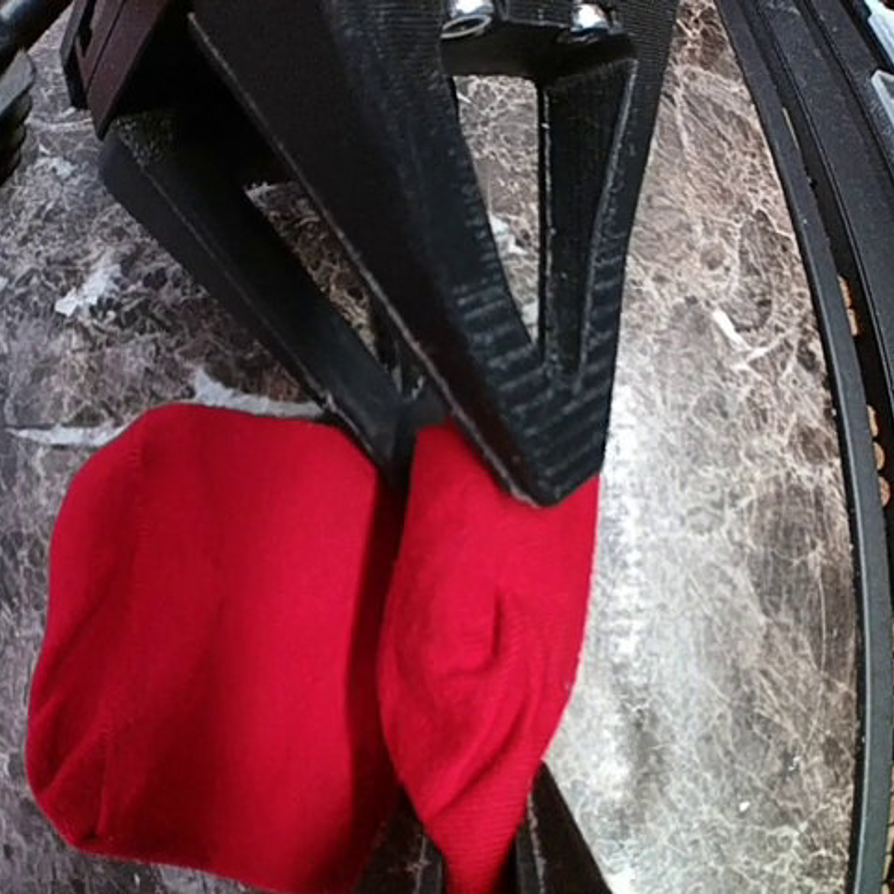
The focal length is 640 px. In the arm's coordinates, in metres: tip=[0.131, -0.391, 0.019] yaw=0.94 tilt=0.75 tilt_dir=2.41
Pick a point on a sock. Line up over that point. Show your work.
Sock: pixel (485, 615)
Going straight down, the gripper lands at: (477, 783)
Gap right in the image ~ 0.000 m
Gap up in the image ~ 0.026 m
Image right, in the arm's axes = (cos(yaw), sin(yaw)) = (cos(0.94), sin(0.94)) = (0.590, 0.808)
Image up, in the arm's axes = (-sin(yaw), cos(yaw)) = (-0.808, 0.590)
Move = gap right * image right + gap up * image up = 0.000 * (0.590, 0.808) + 0.026 * (-0.808, 0.590) = (-0.021, 0.015) m
New position = tip + move = (0.131, -0.391) + (-0.021, 0.015) = (0.110, -0.376) m
Distance to move = sqrt((-0.021)**2 + 0.015**2) = 0.026 m
Lined up before moving (within 0.02 m)? 0.026 >= 0.02, so no
